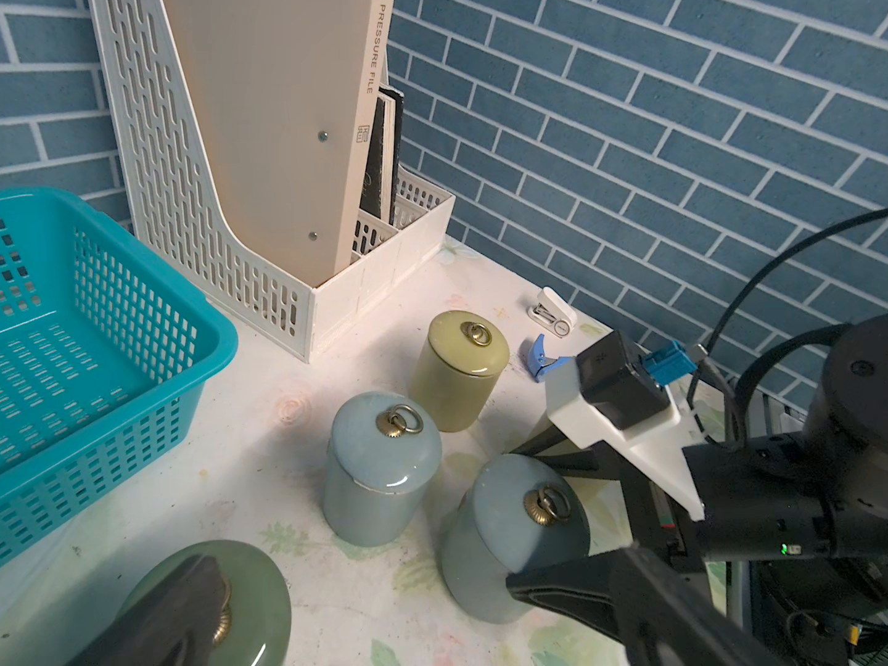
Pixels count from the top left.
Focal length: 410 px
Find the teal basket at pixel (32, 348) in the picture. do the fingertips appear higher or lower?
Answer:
lower
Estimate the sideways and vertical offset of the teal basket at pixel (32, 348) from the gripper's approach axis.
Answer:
0.341 m to the left and 0.097 m down
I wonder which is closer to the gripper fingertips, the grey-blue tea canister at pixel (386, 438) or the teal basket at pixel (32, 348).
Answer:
the grey-blue tea canister
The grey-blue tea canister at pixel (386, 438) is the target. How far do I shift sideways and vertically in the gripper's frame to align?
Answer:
0.020 m to the left and 0.105 m down
